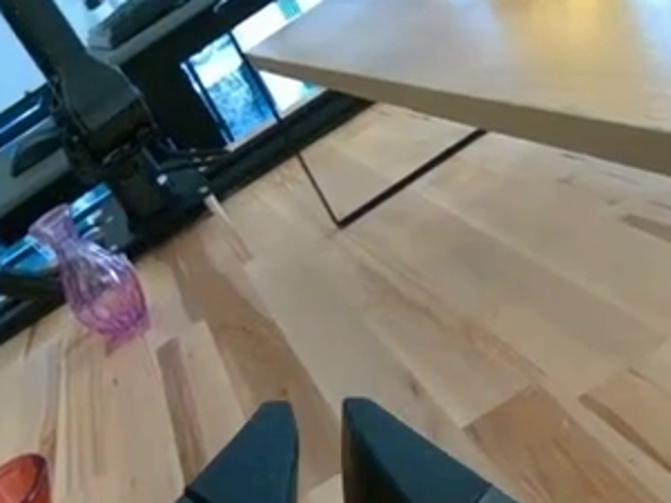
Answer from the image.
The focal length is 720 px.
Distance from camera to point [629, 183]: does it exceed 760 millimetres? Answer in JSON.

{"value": false}

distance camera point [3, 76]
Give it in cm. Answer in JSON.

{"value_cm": 319.2}

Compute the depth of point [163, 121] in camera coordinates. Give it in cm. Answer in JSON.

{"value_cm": 110.8}

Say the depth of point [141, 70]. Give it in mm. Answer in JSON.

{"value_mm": 1071}

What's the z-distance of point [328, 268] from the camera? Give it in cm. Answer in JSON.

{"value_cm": 50.8}

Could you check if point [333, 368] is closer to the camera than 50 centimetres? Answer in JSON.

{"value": true}

